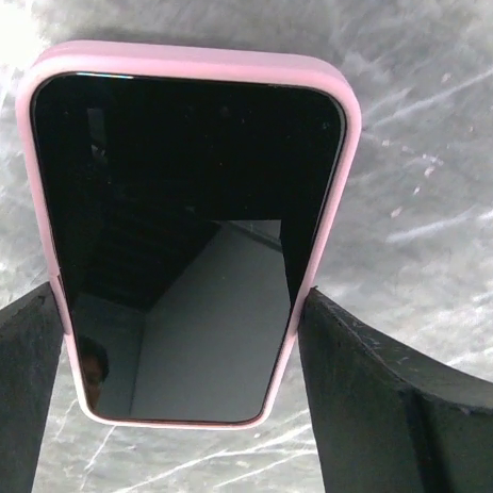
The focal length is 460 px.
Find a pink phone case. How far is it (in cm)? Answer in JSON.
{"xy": [83, 55], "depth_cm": 9.7}
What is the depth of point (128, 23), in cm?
10.9
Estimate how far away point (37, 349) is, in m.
0.117
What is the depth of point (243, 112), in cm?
10.3
